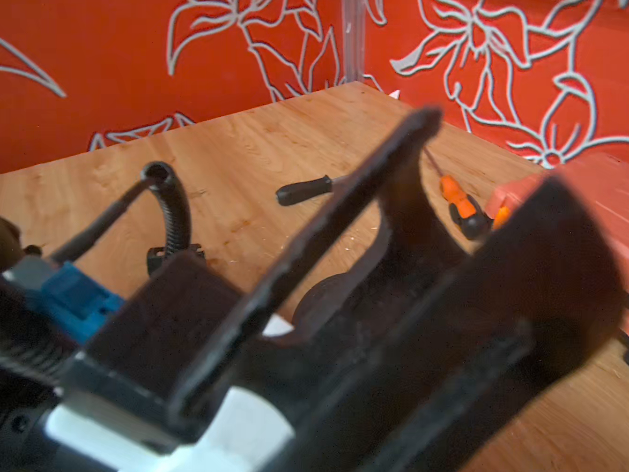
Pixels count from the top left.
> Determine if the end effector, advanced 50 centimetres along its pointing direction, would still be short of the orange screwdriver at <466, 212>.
no
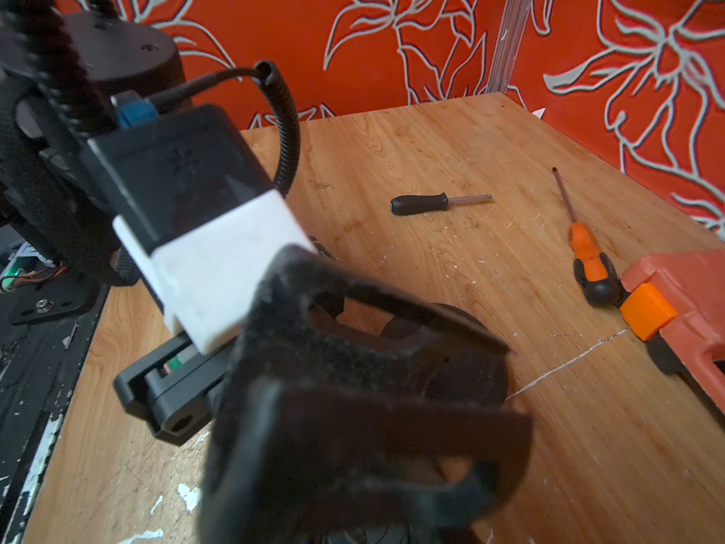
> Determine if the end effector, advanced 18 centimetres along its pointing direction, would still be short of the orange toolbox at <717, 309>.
no
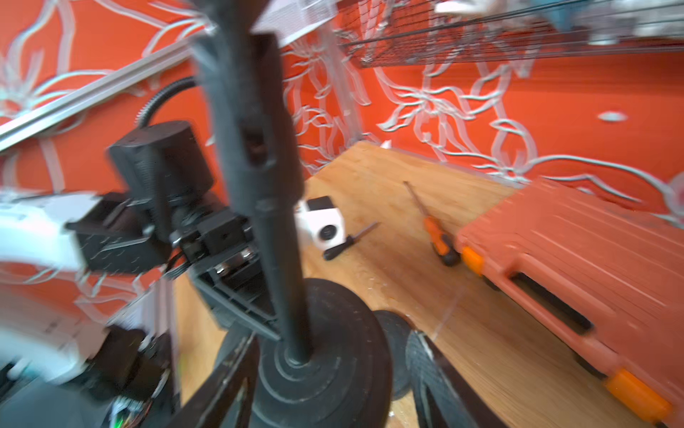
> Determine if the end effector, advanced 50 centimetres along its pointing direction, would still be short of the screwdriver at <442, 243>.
no
